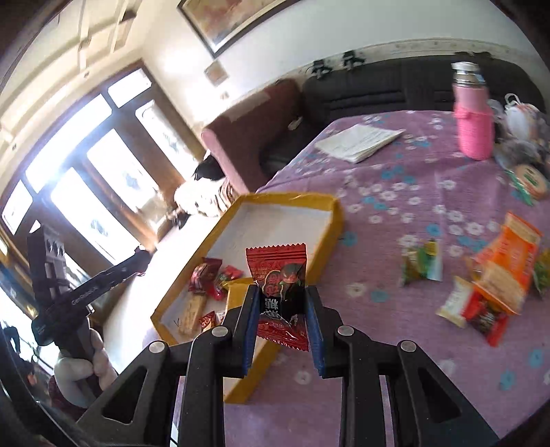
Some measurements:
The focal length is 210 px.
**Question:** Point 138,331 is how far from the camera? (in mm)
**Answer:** 1577 millimeters

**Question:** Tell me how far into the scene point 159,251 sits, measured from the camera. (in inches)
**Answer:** 98.6 inches

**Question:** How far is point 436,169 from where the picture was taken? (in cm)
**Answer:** 27.1 centimeters

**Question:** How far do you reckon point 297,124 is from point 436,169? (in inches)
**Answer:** 54.5 inches

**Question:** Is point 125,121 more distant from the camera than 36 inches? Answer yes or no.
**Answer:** Yes

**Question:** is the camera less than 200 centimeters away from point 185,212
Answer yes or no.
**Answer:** No

